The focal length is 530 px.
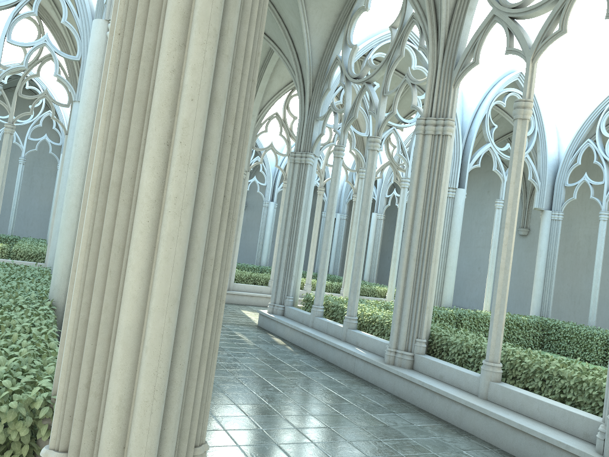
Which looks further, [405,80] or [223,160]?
[405,80]

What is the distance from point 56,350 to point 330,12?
9.64 meters

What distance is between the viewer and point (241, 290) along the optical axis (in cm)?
1641

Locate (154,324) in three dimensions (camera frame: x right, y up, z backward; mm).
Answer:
(-629, -401, -2218)

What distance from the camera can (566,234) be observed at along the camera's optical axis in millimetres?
20122

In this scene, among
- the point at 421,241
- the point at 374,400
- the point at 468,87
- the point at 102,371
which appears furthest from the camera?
the point at 468,87

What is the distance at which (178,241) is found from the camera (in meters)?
2.24

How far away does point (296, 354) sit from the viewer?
936 centimetres

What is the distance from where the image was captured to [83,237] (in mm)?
2353

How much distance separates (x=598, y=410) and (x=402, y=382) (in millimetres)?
2496

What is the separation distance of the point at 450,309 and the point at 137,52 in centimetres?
1222

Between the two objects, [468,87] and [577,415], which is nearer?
[577,415]

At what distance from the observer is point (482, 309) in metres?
23.3

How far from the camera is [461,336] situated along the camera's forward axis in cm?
754

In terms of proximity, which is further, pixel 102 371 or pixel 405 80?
pixel 405 80

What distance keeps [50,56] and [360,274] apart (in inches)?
414

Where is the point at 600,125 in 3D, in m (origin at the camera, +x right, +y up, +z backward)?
(8.35, 2.90, -14.89)

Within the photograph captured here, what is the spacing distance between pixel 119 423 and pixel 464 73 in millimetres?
7075

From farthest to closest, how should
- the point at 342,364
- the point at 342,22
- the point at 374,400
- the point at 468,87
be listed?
1. the point at 468,87
2. the point at 342,22
3. the point at 342,364
4. the point at 374,400

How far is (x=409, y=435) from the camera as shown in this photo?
5740 millimetres

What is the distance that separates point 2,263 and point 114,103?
325 inches

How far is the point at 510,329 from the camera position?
1395 centimetres

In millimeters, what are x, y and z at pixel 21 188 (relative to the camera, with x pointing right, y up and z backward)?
(-13349, 1895, -24896)
